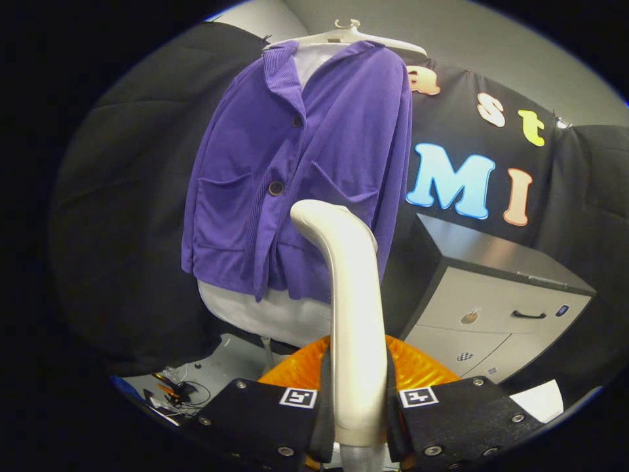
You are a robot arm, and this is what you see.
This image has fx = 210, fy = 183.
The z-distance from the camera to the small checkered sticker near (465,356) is 0.337 m.
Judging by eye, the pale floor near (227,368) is 0.976 m from the camera.
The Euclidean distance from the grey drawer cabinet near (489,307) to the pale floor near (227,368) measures 1.349 m.
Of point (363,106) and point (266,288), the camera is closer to point (363,106).
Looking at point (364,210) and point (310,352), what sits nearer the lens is point (310,352).
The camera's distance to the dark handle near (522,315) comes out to 0.250 m.
